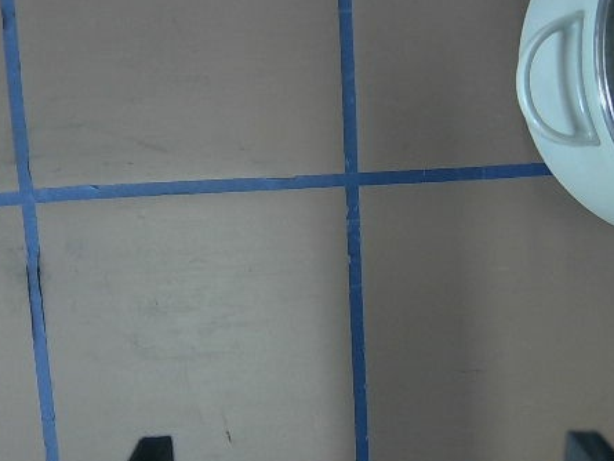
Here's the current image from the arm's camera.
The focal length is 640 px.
**Question:** Which is farther out, the point at (x=581, y=454) or the point at (x=315, y=325)? Reply in plain English.
**Answer:** I'd go with the point at (x=315, y=325).

**Question:** Does the gap between the lens and the point at (x=305, y=40) exceed 110 centimetres? Return a boolean.
**Answer:** False

**Question:** Along the viewing direction, how far away is the point at (x=349, y=58)? Reply in plain English.
**Answer:** Roughly 46 centimetres.

**Question:** Compute the norm of the vector from the point at (x=581, y=454) to the point at (x=265, y=330). Reply in plain English.
**Answer:** Approximately 36 centimetres.

**Question:** What's the depth of the point at (x=265, y=330) in this frame? Reply in plain English.
**Answer:** Approximately 49 centimetres.

**Question:** From the camera's point of view, is the point at (x=433, y=283) more than 100 centimetres away? Return a boolean.
**Answer:** False

**Question:** Give the depth of the point at (x=311, y=204) relative to the camera. Reply in plain English.
**Answer:** The point at (x=311, y=204) sits about 47 centimetres away.

